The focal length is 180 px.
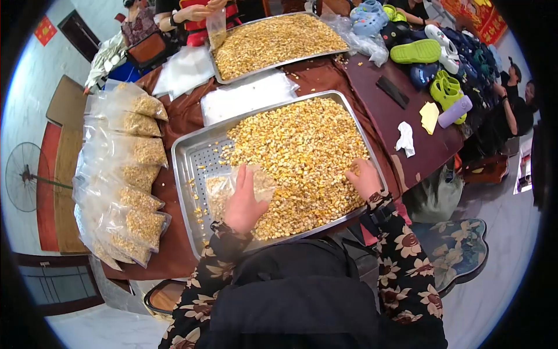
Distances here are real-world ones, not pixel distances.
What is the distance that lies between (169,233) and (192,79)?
601 mm

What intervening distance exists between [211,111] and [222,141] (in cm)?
11.2

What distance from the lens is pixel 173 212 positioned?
20.48 inches

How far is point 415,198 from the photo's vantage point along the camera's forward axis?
83.3 cm

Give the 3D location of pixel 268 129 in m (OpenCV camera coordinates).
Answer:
(-0.010, -0.108, 0.514)

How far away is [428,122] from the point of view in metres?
0.543

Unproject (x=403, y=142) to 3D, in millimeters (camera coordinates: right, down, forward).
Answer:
(467, -85, 509)

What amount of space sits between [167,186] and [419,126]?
1.012m

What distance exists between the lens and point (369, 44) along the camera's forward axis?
60.1 centimetres

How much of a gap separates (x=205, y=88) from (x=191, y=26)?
0.414 m

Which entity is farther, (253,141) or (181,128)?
(181,128)

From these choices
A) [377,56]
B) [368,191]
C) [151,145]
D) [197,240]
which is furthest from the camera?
[377,56]

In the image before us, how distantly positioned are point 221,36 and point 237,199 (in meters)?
0.660

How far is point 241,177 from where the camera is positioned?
0.368 m

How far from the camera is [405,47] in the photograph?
0.552 metres

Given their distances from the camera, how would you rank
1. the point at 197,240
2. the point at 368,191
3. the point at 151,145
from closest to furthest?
the point at 368,191 → the point at 197,240 → the point at 151,145

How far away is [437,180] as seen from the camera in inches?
29.92

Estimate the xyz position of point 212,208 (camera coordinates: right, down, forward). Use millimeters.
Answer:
(-169, 118, 479)

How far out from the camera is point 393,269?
0.264 m

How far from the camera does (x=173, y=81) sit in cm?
62.8

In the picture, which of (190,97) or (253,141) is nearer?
(253,141)

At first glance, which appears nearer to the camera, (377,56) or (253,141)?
(253,141)

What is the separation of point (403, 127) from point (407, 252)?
474mm
